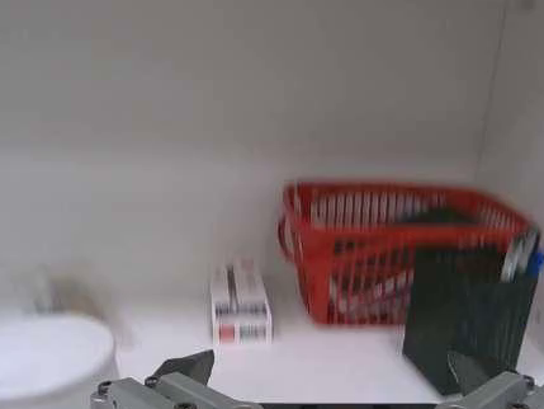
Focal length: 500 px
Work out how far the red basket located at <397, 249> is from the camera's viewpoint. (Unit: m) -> About 0.453 meters.
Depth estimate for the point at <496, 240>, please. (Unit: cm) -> About 45.0 centimeters.
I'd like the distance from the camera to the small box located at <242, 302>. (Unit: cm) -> About 49.8 centimeters.
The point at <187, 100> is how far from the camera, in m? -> About 0.582 meters.
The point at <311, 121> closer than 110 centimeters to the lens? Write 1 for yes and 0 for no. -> 1
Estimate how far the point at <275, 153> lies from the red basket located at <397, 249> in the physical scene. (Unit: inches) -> About 8.4 inches.
